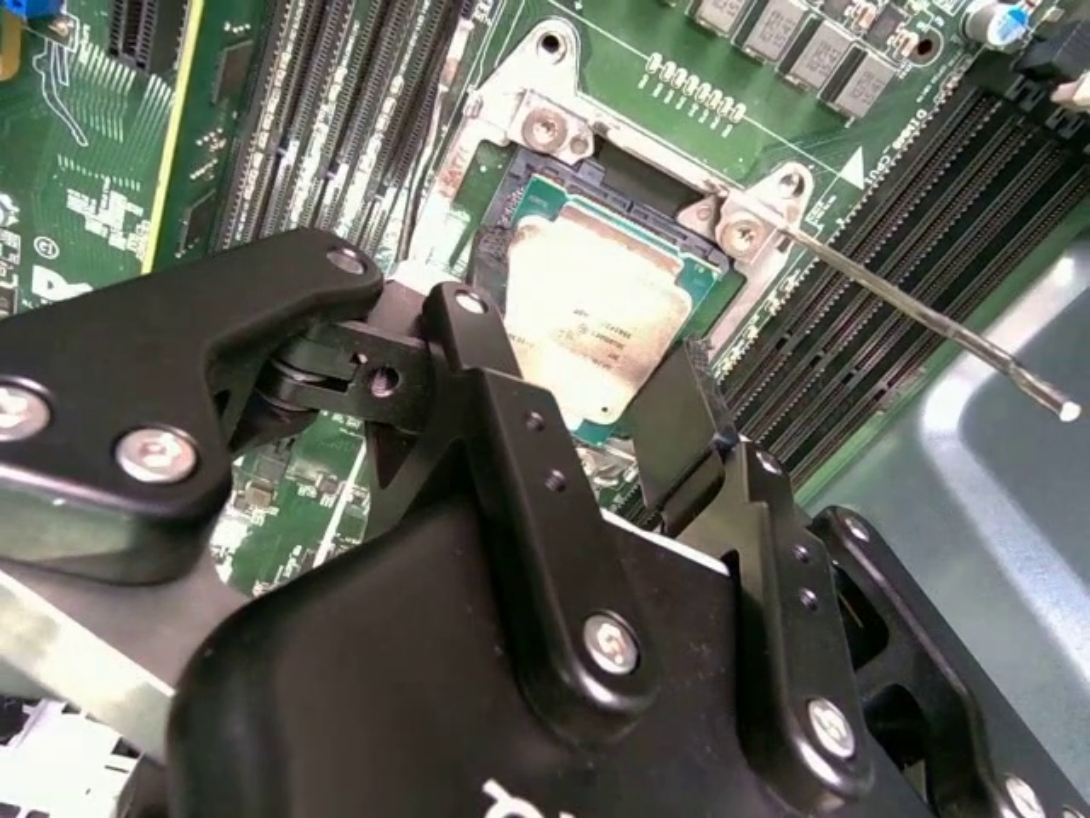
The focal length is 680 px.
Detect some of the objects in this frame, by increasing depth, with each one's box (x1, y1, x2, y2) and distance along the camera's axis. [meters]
black memory slot: [221, 0, 324, 247]; 0.121 m
black memory slot: [216, 0, 290, 249]; 0.121 m
black memory slot: [261, 0, 354, 235]; 0.122 m
black memory slot: [315, 0, 427, 230]; 0.123 m
black memory slot: [298, 0, 390, 225]; 0.123 m
black memory slot: [720, 89, 1001, 412]; 0.130 m
black memory slot: [358, 2, 458, 254]; 0.131 m
green motherboard: [0, 0, 1090, 593]; 0.136 m
black memory slot: [746, 119, 1032, 440]; 0.137 m
black memory slot: [770, 145, 1064, 455]; 0.144 m
black memory slot: [789, 170, 1090, 475]; 0.176 m

